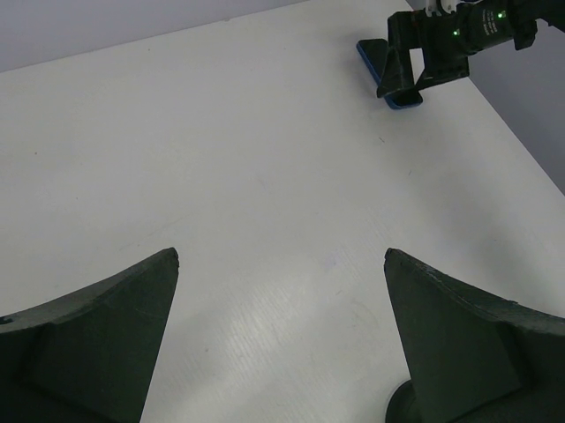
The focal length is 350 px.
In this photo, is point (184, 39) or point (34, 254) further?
point (184, 39)

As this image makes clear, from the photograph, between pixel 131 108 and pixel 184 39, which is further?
pixel 184 39

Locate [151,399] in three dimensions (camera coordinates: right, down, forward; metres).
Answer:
(-0.130, 0.177, 0.333)

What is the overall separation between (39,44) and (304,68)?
13.82 inches

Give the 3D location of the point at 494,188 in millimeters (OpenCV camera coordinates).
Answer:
(359, -50, 588)

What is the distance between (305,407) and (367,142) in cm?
37.6

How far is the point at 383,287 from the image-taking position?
45.5 cm

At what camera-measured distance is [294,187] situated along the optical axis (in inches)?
18.33

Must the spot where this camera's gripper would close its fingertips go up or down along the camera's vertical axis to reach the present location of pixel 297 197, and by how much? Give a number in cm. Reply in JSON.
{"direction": "up", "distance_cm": 4.3}

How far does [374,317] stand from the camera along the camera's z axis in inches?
17.16

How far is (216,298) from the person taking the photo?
0.385 meters

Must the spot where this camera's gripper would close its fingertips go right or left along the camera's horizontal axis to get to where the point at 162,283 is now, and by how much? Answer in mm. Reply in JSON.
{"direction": "left", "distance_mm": 45}

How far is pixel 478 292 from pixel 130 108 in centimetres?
44.6

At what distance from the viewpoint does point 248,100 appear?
49.2 cm

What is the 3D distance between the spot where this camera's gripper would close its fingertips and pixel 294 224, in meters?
0.297

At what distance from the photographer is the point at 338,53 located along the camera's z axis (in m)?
0.585

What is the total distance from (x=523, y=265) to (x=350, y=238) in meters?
0.306

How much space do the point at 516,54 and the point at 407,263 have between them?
0.722 metres

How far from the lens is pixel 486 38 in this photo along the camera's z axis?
1.350 feet

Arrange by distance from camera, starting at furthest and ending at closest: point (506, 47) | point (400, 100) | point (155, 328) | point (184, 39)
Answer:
point (506, 47) → point (400, 100) → point (184, 39) → point (155, 328)

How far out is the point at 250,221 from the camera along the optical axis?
429 millimetres

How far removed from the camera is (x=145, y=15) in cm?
44.5

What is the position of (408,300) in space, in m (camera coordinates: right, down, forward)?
(0.044, 0.030, 0.123)

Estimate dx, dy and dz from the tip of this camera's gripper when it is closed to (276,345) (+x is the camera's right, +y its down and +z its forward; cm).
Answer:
(-0.8, 12.6, 23.8)

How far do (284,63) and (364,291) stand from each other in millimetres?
362

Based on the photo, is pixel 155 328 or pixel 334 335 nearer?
pixel 155 328

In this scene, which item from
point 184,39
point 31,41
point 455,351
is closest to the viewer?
point 455,351
